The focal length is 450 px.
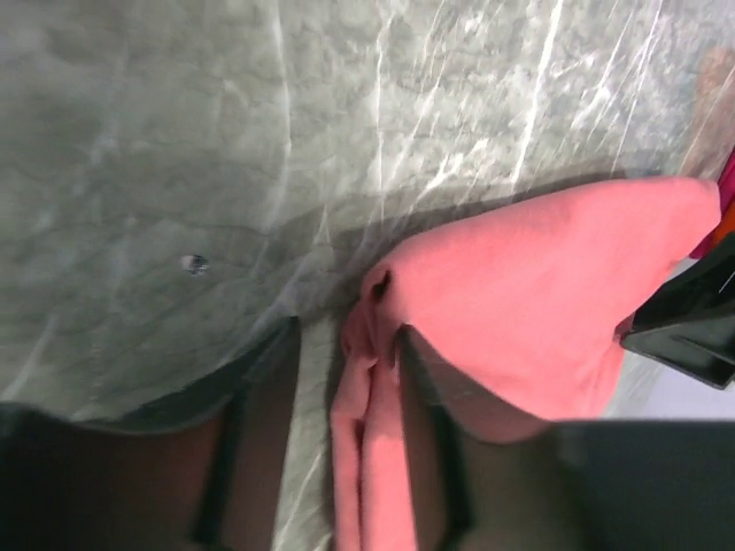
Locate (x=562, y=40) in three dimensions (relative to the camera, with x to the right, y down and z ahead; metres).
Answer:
(0.082, -0.100, 0.186)

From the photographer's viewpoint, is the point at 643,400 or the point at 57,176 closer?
the point at 57,176

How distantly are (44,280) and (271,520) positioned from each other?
0.249 ft

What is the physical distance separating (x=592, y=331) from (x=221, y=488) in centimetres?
28.9

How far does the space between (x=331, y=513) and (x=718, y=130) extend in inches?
17.23

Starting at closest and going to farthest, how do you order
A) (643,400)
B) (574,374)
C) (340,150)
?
(340,150) < (574,374) < (643,400)

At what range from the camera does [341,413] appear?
178mm

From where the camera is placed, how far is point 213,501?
6.7 cm

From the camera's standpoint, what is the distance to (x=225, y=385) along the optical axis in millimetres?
90

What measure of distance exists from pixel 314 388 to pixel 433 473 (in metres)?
0.111

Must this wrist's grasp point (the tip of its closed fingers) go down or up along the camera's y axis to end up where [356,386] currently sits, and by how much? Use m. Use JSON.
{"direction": "down", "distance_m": 0.023}

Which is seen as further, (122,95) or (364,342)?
(364,342)

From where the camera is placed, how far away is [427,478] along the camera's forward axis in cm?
7.5

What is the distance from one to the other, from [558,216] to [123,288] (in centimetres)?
18.5

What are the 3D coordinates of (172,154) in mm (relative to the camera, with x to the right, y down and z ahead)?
(-45, -29, 105)

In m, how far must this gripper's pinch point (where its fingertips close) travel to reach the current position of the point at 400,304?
0.022

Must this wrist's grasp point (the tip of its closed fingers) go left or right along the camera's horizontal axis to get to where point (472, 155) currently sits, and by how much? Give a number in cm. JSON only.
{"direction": "right", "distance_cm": 4.8}

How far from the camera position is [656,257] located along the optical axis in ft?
1.008

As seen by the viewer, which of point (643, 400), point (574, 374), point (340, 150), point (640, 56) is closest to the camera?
point (340, 150)

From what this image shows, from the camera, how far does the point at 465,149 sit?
0.174 metres

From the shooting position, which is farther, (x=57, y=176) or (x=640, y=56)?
(x=640, y=56)

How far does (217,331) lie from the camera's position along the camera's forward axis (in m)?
0.133

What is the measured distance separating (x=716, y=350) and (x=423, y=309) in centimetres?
29.0

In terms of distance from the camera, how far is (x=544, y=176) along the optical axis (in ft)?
0.727

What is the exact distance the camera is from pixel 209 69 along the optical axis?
103 mm

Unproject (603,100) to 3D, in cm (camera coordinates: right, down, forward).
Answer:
(12.3, -9.2, 23.1)

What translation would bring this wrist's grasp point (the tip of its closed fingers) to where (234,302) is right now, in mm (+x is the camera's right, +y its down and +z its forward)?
(-33, -11, -16)
